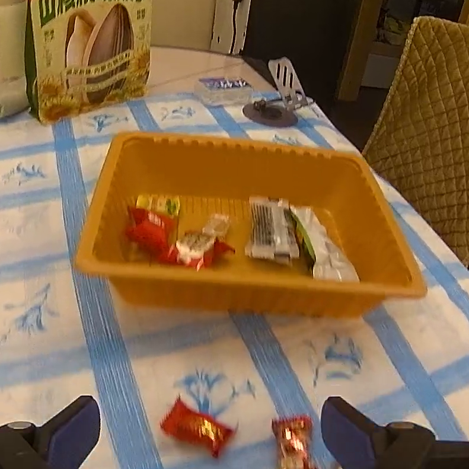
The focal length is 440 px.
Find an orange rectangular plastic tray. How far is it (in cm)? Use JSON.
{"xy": [395, 244], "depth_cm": 36.8}
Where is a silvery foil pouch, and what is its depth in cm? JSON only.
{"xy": [326, 253], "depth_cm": 40.4}
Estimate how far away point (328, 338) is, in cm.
36.7
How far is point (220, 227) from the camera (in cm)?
42.9
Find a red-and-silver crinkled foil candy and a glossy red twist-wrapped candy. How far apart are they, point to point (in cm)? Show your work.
Red-and-silver crinkled foil candy: at (297, 452), depth ≈ 28.1 cm
Glossy red twist-wrapped candy: at (197, 426), depth ≈ 28.3 cm
Difference in the image plane ≈ 7.0 cm
Depth difference = 28.3 - 28.1 = 0.2 cm
Distance = √(difference in the image plane² + depth difference²) = √(7.0² + 0.2²) = 7.0 cm
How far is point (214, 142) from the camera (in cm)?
44.6
